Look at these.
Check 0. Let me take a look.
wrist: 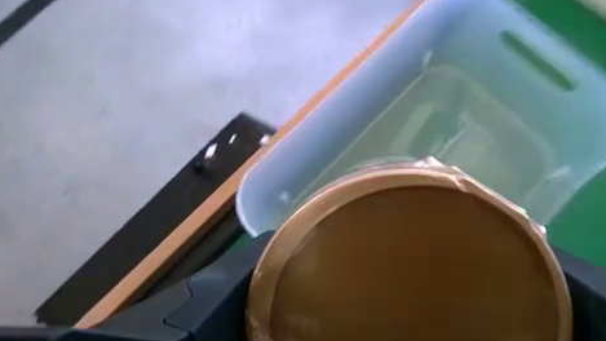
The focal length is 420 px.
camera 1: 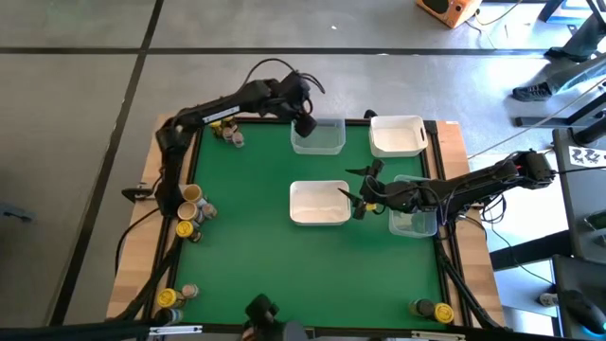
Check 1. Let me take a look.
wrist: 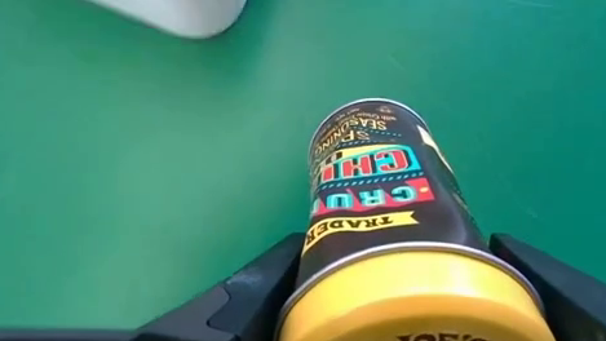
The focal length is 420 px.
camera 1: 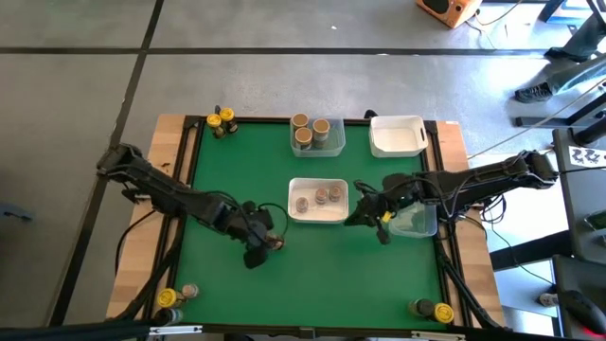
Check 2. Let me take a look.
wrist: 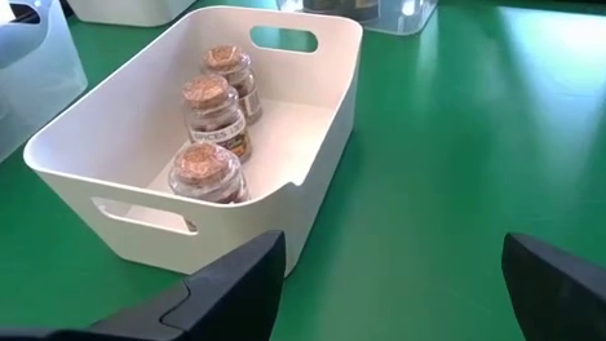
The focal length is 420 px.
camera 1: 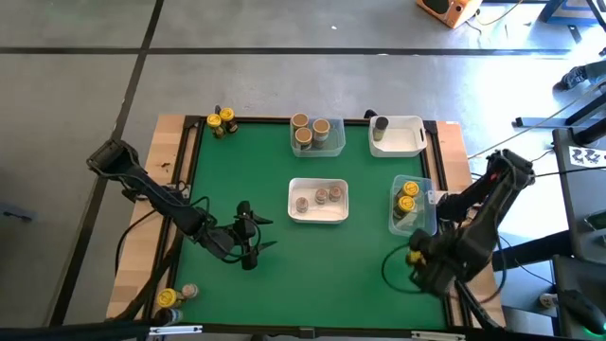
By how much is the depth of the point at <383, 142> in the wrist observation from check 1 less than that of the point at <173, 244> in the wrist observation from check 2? 0.1m
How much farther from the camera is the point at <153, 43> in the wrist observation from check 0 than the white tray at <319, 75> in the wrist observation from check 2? 1.0m
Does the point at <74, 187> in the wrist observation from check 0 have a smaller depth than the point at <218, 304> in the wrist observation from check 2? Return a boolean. false
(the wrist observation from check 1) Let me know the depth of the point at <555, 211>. 0.2m
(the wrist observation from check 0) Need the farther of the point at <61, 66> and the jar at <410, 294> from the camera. the point at <61, 66>
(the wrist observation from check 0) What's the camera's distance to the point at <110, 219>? 1.2m
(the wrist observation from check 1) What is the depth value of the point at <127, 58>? 0.2m
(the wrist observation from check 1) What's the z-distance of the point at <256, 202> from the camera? 0.2m
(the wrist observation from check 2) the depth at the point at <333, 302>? 0.2m
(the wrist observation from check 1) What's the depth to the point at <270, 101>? 0.2m
